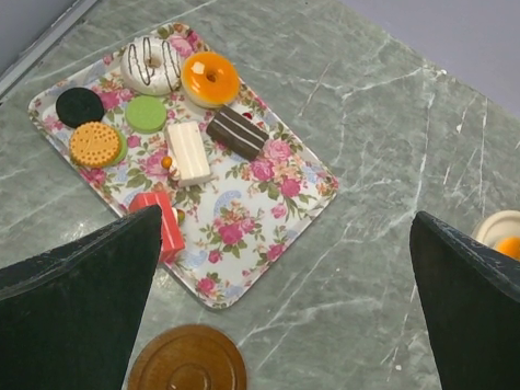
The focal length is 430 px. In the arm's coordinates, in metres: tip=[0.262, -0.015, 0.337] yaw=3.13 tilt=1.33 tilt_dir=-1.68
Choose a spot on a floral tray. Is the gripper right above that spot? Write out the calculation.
Floral tray: at (245, 215)
Where the gripper would land: (175, 310)
Error right in the picture ≈ 0.063 m
Error up in the picture ≈ 0.106 m
Picture right, in the arm's axes = (cos(yaw), sin(yaw)) = (cos(3.13), sin(3.13)) = (-1.000, 0.012)
Picture up, in the arm's axes = (-sin(yaw), cos(yaw)) = (-0.012, -1.000)
Move = error right · picture right + error up · picture up = 0.063 · (-1.000, 0.012) + 0.106 · (-0.012, -1.000) = (-0.064, -0.105) m
New position = tip + move = (0.262, -0.015) + (-0.064, -0.105) = (0.198, -0.120) m
Length of the move = √((-0.064)² + (-0.105)²) = 0.123 m
Lined up (within 0.02 m)? 0.123 ≥ 0.02, so no
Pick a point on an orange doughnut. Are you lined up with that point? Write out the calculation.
Orange doughnut: at (209, 77)
Where the gripper would land: (175, 310)
Error right in the picture ≈ 0.002 m
Error up in the picture ≈ 0.261 m
Picture right, in the arm's axes = (cos(yaw), sin(yaw)) = (cos(3.13), sin(3.13)) = (-1.000, 0.012)
Picture up, in the arm's axes = (-sin(yaw), cos(yaw)) = (-0.012, -1.000)
Move = error right · picture right + error up · picture up = 0.002 · (-1.000, 0.012) + 0.261 · (-0.012, -1.000) = (-0.005, -0.261) m
New position = tip + move = (0.262, -0.015) + (-0.005, -0.261) = (0.257, -0.276) m
Length of the move = √((-0.005)² + (-0.261)²) = 0.261 m
Lined up (within 0.02 m)? 0.261 ≥ 0.02, so no
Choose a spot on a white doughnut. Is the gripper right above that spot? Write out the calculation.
White doughnut: at (151, 64)
Where the gripper would land: (175, 310)
Error right in the picture ≈ -0.064 m
Error up in the picture ≈ 0.268 m
Picture right, in the arm's axes = (cos(yaw), sin(yaw)) = (cos(3.13), sin(3.13)) = (-1.000, 0.012)
Picture up, in the arm's axes = (-sin(yaw), cos(yaw)) = (-0.012, -1.000)
Move = error right · picture right + error up · picture up = -0.064 · (-1.000, 0.012) + 0.268 · (-0.012, -1.000) = (0.061, -0.269) m
New position = tip + move = (0.262, -0.015) + (0.061, -0.269) = (0.323, -0.284) m
Length of the move = √(0.061² + (-0.269)²) = 0.276 m
Lined up (within 0.02 m)? 0.276 ≥ 0.02, so no
